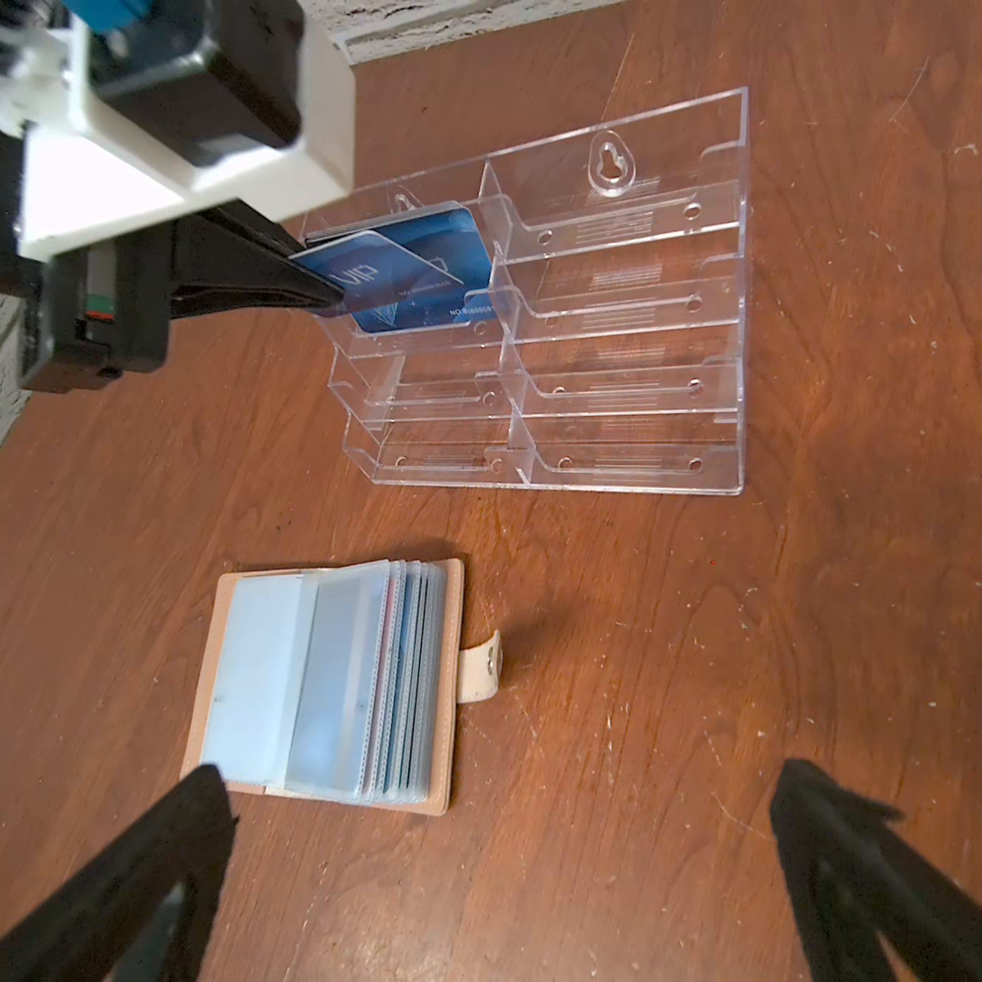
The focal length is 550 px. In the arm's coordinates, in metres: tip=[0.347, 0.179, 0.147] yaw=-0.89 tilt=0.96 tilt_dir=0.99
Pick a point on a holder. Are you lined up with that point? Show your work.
Holder: pixel (257, 680)
Spot straight below the gripper: (650, 776)
Offset right in the image: about -0.195 m
Offset up in the image: about 0.038 m
Image right, in the arm's axes = (cos(yaw), sin(yaw)) = (cos(-0.89), sin(-0.89)) = (0.629, -0.777)
Image up, in the arm's axes = (-sin(yaw), cos(yaw)) = (0.777, 0.629)
Move = offset right * image right + offset up * image up = -0.195 * (0.629, -0.777) + 0.038 * (0.777, 0.629) = (-0.093, 0.175) m
Target = tip + move = (0.347, 0.179) + (-0.093, 0.175) = (0.254, 0.354) m
Length of the move = sqrt((-0.093)^2 + 0.175^2) = 0.198 m
Lined up (within 0.02 m)? 0.198 >= 0.02, so no
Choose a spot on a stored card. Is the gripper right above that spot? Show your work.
Stored card: pixel (440, 226)
Spot straight below the gripper: (650, 776)
Offset right in the image: about -0.051 m
Offset up in the image: about 0.194 m
Image right, in the arm's axes = (cos(yaw), sin(yaw)) = (cos(-0.89), sin(-0.89)) = (0.629, -0.777)
Image up, in the arm's axes = (-sin(yaw), cos(yaw)) = (0.777, 0.629)
Move = offset right * image right + offset up * image up = -0.051 * (0.629, -0.777) + 0.194 * (0.777, 0.629) = (0.119, 0.162) m
Target = tip + move = (0.347, 0.179) + (0.119, 0.162) = (0.466, 0.341) m
Length of the move = sqrt(0.119^2 + 0.162^2) = 0.201 m
Lined up (within 0.02 m)? 0.201 >= 0.02, so no
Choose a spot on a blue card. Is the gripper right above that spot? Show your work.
Blue card: pixel (380, 277)
Spot straight below the gripper: (650, 776)
Offset right in the image: about -0.090 m
Offset up in the image: about 0.192 m
Image right, in the arm's axes = (cos(yaw), sin(yaw)) = (cos(-0.89), sin(-0.89)) = (0.629, -0.777)
Image up, in the arm's axes = (-sin(yaw), cos(yaw)) = (0.777, 0.629)
Move = offset right * image right + offset up * image up = -0.090 * (0.629, -0.777) + 0.192 * (0.777, 0.629) = (0.093, 0.191) m
Target = tip + move = (0.347, 0.179) + (0.093, 0.191) = (0.440, 0.370) m
Length of the move = sqrt(0.093^2 + 0.191^2) = 0.212 m
Lined up (within 0.02 m)? 0.212 >= 0.02, so no
